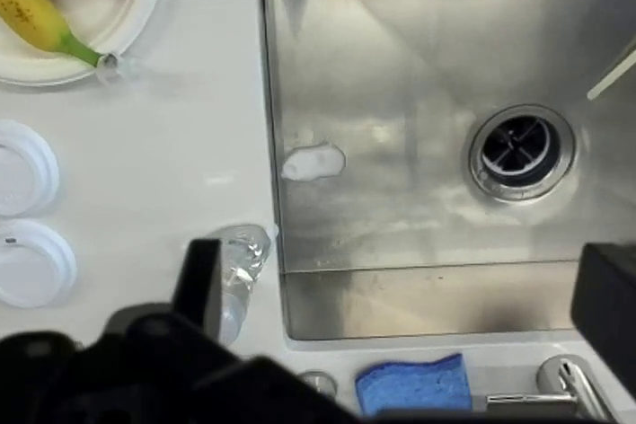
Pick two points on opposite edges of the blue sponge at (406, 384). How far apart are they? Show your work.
Real span ≈ 11.0 cm
Endpoints: (356, 388), (467, 381)
Span in the image = √((467 − 356)² + (388 − 381)²) = 111 px
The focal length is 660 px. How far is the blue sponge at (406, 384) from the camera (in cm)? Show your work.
Depth = focal length × real span / span in the image = 660 × 11.0 / 111 = 65.4 cm
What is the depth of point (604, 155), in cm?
75.0
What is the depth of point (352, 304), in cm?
74.6
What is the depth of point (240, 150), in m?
0.580
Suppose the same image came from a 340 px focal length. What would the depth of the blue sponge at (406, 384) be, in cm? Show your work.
Depth = focal length × real span / span in the image = 340 × 11.0 / 111 = 33.7 cm
